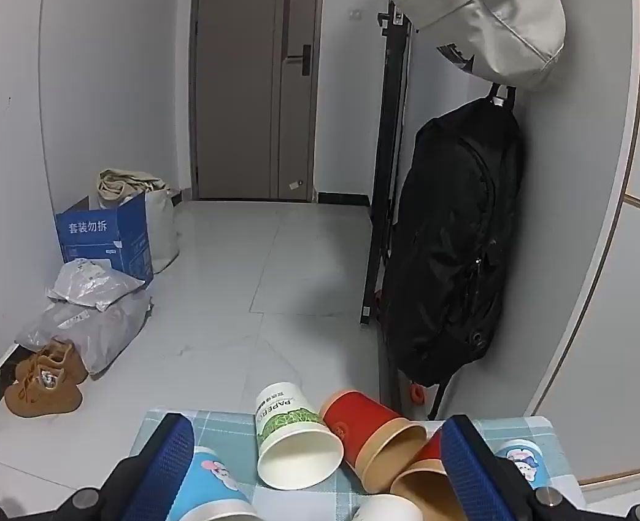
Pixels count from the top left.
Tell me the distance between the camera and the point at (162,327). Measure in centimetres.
97.5 centimeters.
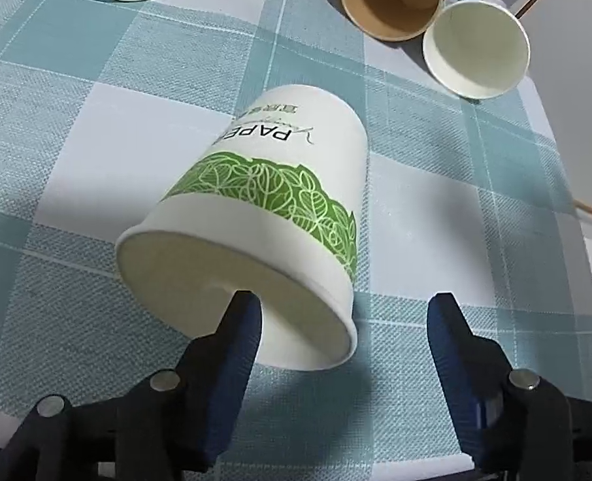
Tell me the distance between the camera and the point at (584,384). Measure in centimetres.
15.1 centimeters.
